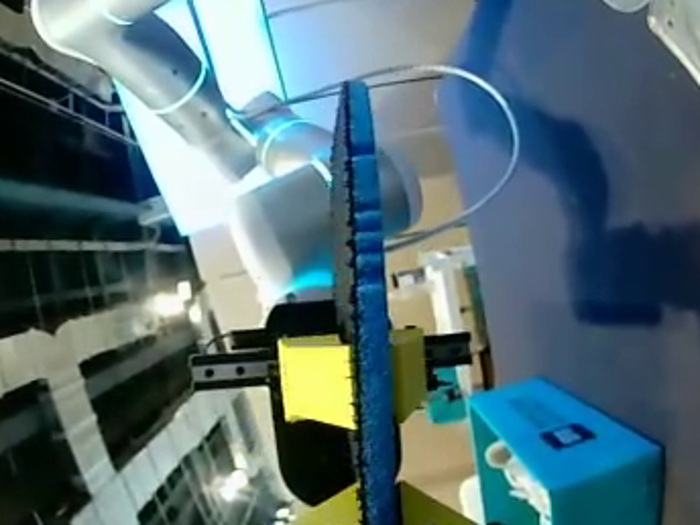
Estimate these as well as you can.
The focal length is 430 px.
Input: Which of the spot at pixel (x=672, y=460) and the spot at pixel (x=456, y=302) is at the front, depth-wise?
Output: spot at pixel (x=672, y=460)
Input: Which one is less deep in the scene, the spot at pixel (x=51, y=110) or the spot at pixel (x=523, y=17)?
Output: spot at pixel (x=523, y=17)
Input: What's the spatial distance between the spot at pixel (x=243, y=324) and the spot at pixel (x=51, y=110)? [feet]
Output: 15.9
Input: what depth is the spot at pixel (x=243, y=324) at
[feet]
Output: 7.5
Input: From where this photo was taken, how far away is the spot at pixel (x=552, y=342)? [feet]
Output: 2.0
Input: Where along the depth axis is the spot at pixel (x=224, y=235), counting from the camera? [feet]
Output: 7.1
